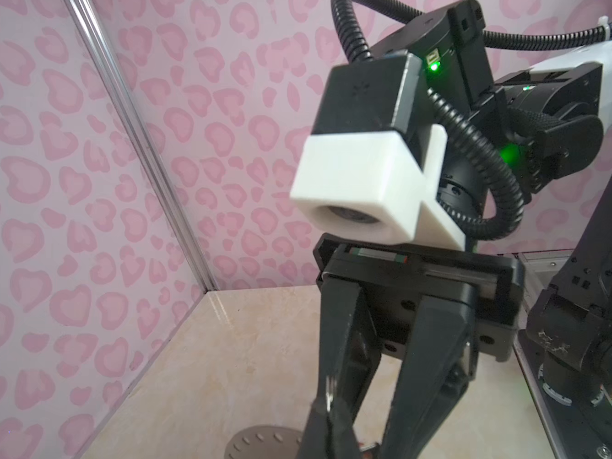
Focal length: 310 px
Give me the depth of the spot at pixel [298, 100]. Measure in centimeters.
65.1 cm
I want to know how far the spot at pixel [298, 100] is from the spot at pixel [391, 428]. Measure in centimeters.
62.9 cm
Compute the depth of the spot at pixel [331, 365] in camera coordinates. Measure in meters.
0.132 m
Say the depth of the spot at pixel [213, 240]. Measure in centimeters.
86.2 cm
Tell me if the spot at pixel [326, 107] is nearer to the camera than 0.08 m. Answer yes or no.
no
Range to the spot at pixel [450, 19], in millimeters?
156 mm
